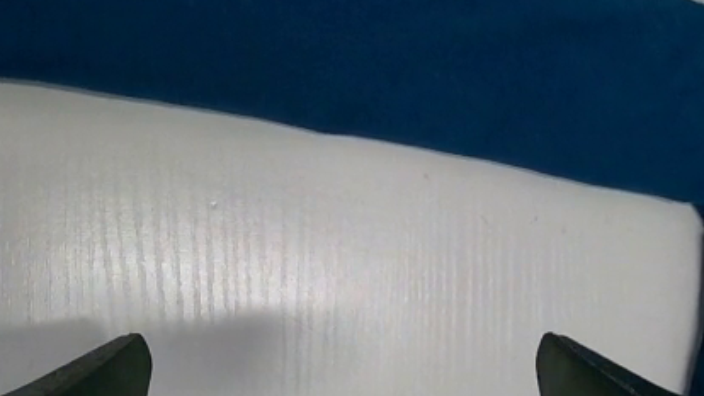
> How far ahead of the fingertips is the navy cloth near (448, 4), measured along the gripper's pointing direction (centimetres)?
13.3 centimetres
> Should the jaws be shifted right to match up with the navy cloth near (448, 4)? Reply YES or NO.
YES
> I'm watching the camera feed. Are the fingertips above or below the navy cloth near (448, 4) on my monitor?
below
